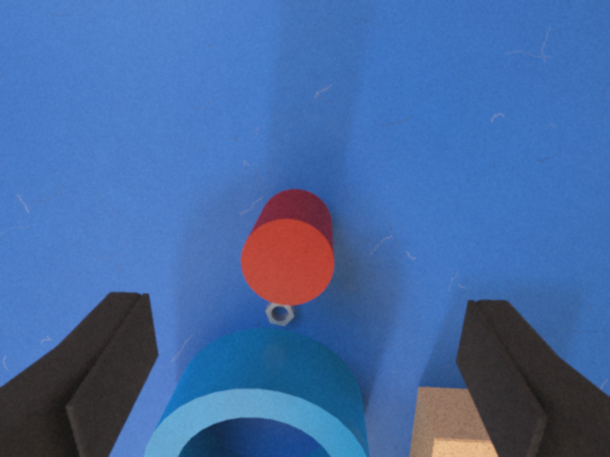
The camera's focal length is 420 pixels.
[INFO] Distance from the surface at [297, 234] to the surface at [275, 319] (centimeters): 7.5
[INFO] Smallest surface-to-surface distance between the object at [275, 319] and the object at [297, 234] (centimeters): 2.2
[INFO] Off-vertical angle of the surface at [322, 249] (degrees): 90
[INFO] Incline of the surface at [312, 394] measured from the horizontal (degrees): 90
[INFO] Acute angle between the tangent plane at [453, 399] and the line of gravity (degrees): 0
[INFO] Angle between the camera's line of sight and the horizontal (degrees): 72
